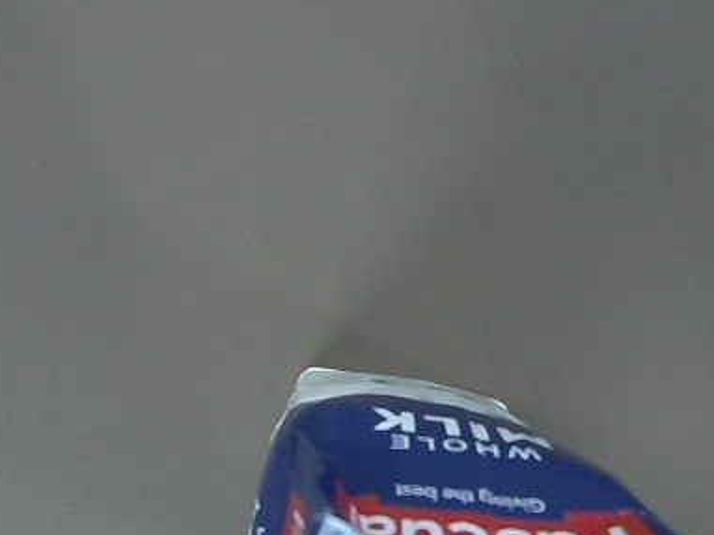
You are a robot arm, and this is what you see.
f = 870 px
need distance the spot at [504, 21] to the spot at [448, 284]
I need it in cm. 10.0
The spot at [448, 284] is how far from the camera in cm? 31.3
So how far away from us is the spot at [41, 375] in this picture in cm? 30.8
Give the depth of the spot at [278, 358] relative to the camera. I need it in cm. 31.0
